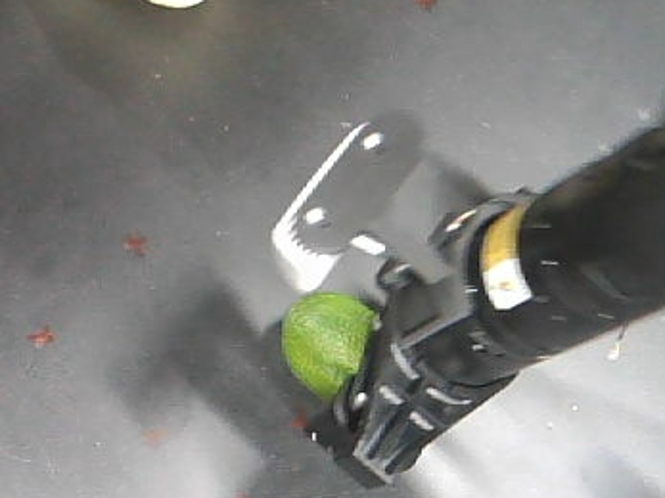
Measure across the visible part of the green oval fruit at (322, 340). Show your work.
Physical size ≈ 4.8 cm
Endpoints: (293, 372), (358, 302)
Size in the image = √((358 - 293)² + (372 - 302)²) = 96 px
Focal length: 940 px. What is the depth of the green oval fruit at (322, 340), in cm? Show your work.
Distance from the camera = focal length · physical size / size in the image = 940 · 4.8 / 96 = 47.0 cm
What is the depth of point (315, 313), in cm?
47.3
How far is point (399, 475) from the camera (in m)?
0.495
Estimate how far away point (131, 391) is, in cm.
49.4
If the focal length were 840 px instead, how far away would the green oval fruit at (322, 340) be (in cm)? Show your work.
Distance from the camera = focal length · physical size / size in the image = 840 · 4.8 / 96 = 42.0 cm
